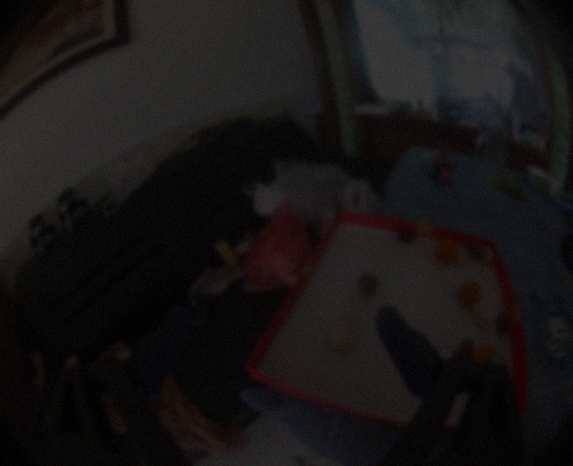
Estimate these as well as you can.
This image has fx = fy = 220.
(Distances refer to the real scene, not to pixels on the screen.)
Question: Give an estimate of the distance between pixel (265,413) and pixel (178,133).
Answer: 45.8 in

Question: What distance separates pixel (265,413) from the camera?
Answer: 6.8 in

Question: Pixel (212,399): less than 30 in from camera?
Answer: yes

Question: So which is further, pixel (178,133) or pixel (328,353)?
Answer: pixel (178,133)

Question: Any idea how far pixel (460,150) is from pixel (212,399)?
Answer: 56.5 in

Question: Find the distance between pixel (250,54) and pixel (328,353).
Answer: 60.2 in

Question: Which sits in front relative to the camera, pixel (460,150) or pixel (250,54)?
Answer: pixel (460,150)

